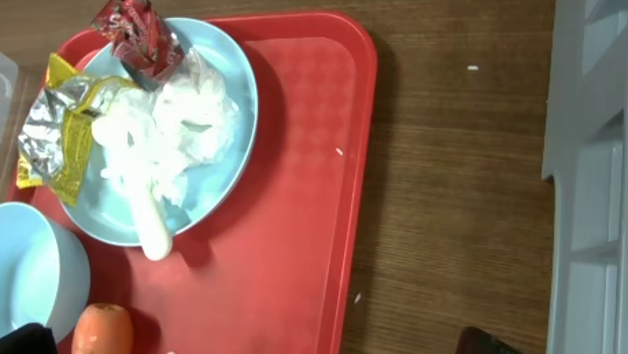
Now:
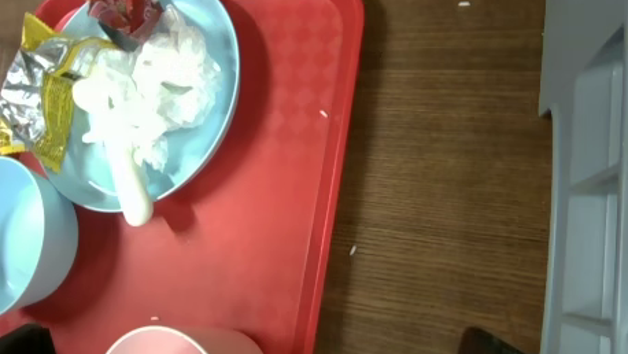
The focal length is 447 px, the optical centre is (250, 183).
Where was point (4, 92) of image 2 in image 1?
[27, 127]
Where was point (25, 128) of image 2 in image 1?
[44, 162]
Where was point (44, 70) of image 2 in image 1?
[65, 107]
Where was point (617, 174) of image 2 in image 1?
[616, 249]
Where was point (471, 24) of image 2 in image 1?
[478, 86]
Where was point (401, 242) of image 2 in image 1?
[405, 292]
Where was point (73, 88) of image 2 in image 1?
[92, 125]
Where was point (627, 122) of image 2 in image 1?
[626, 201]
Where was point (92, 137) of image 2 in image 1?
[110, 173]
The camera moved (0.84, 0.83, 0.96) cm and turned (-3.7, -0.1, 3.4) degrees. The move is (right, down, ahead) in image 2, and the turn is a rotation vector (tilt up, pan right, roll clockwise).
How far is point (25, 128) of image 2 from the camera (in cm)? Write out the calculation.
Same point in image 1: (44, 162)
Lens distortion: small
With the camera's turn undone = (44, 162) rotated by (3.7, 0.1, -3.4) degrees = (42, 145)
Shift in x = 42 - 25 = 17 px
Pixels from centre = 42 - 250 = -208 px
Depth = (focal length · move right - pixels from centre · move ahead) / shift = (447 · 0.84 - (-208) · 0.96) / 17 = (375.48 - (-199.68)) / 17 = 575.16 / 17 = 33.8 cm
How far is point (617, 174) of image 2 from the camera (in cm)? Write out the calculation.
Same point in image 1: (616, 249)
Lens distortion: small
With the camera's turn undone = (616, 249) rotated by (3.7, 0.1, -3.4) degrees = (618, 198)
Shift in y = 198 - 174 = 24 px
Pixels from centre = 198 - 183 = 15 px
Depth = (focal length · move down - pixels from centre · move ahead) / shift = (447 · 0.83 - 15 · 0.96) / 24 = (371.01 - 14.4) / 24 = 356.61 / 24 = 14.9 cm
